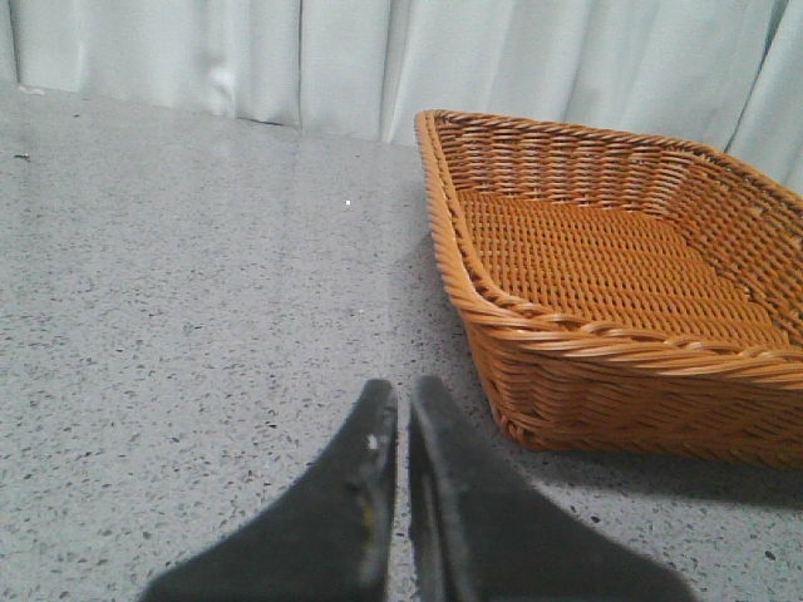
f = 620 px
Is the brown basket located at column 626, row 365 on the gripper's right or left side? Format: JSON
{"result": "right"}
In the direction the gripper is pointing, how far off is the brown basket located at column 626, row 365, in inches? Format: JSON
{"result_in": 2.5}
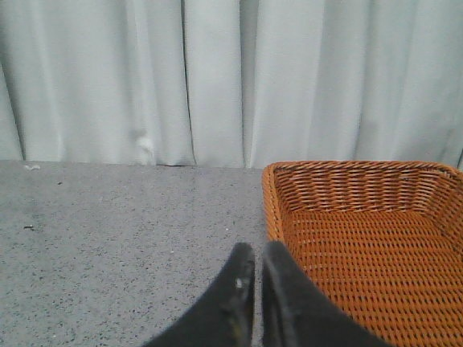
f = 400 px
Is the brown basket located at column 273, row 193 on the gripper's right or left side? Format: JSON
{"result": "right"}
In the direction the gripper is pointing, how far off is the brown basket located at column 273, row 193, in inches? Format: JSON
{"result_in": 11.1}
